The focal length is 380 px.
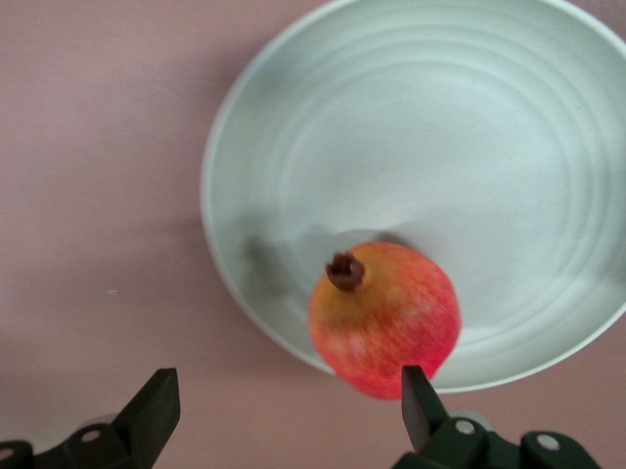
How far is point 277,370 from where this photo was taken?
299 millimetres

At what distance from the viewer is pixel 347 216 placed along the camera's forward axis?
0.720ft

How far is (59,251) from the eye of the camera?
28.9 cm

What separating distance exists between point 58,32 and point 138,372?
27.1cm

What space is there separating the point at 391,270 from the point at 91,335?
28.2cm

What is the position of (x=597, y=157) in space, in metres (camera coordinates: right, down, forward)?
(0.130, -0.036, 0.173)

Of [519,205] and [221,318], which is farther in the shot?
[221,318]

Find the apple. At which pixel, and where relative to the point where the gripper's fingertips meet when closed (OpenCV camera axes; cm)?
[384,318], offset (4.3, -2.1, 1.4)

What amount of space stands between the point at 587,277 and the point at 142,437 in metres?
0.217

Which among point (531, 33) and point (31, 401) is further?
point (31, 401)

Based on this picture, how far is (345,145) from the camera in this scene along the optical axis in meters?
0.201

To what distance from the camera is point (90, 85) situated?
219 millimetres

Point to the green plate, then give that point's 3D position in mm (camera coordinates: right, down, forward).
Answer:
(508, 127), at (92, -52, 180)

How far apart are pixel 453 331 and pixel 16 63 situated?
0.951ft

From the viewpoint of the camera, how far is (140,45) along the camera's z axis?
0.663ft

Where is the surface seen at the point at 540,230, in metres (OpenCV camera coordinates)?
(0.119, -0.003, 0.198)

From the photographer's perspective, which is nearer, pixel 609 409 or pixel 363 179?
pixel 363 179

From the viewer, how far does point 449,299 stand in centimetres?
18.7

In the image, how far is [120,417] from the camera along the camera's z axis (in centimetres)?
11.5
